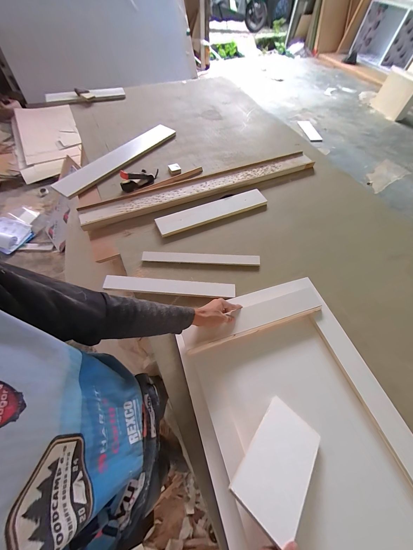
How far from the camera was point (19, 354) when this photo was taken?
211mm

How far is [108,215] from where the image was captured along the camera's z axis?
2.857 ft

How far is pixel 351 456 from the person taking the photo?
52.4 centimetres

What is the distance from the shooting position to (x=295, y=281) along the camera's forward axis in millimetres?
742

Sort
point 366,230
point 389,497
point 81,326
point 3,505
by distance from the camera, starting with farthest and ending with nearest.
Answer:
point 366,230
point 389,497
point 81,326
point 3,505

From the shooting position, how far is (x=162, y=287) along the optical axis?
71.3cm

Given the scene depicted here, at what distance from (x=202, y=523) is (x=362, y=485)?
81.3cm

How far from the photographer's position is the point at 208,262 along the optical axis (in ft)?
2.594

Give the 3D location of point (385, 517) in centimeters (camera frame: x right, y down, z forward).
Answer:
(39.4, 53.5, 47.1)

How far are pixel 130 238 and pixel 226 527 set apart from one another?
824 mm

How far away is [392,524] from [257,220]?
91.5 centimetres

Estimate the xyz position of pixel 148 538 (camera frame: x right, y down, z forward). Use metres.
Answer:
(-0.252, 1.138, 0.919)

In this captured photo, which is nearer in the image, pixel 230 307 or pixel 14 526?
pixel 14 526

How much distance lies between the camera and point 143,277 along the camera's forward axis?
2.429 feet

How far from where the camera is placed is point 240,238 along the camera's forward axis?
33.55 inches

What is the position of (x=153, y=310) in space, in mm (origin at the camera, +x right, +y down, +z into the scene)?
(-117, 79, 477)

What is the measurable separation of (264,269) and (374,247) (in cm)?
44.6

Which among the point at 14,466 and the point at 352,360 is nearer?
the point at 14,466

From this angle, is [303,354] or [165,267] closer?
[303,354]

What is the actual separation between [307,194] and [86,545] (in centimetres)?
118.7

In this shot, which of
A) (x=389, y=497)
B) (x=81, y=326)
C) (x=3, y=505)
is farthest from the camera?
(x=389, y=497)

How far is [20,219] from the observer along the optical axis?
179.7 centimetres

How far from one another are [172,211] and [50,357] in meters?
0.740
